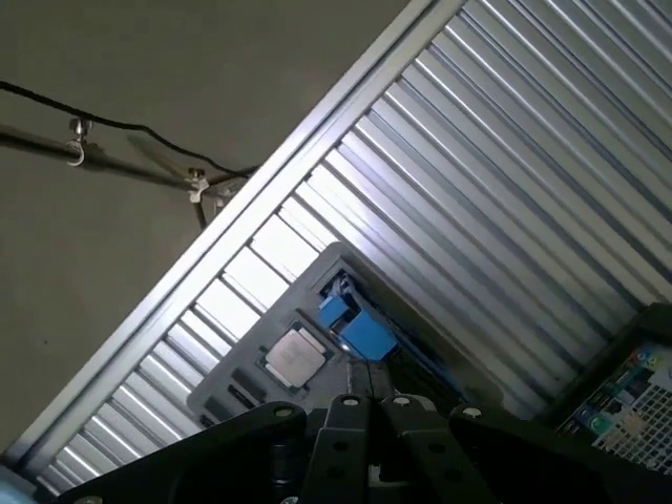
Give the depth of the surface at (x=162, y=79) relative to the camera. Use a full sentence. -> The z-distance from the camera to the surface at (x=162, y=79) is 1.128 m.
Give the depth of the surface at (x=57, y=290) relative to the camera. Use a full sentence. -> The z-distance from the camera to the surface at (x=57, y=290) is 1.160 m.
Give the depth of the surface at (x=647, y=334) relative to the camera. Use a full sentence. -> The z-distance from the camera to the surface at (x=647, y=334) is 0.359 m.
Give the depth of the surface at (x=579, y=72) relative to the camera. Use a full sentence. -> The z-distance from the camera to the surface at (x=579, y=72) is 0.372 m.
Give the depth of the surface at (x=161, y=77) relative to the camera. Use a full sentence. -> The z-distance from the camera to the surface at (x=161, y=77) is 1.128 m.
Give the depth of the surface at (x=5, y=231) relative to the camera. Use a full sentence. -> The z-distance from the camera to the surface at (x=5, y=231) is 1.145 m.
